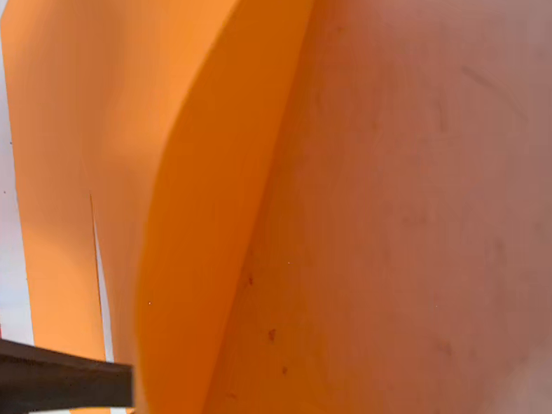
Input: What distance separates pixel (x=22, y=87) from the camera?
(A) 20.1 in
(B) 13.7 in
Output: B
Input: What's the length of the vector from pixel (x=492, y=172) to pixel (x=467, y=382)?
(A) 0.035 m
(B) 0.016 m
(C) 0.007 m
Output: A
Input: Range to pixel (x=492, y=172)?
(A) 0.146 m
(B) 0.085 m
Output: B
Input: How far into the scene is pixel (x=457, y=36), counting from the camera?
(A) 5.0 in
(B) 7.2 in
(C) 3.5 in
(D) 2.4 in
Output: C
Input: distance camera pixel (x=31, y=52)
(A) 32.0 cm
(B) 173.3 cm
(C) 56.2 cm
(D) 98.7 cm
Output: A
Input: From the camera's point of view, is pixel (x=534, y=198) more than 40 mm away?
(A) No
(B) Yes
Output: B
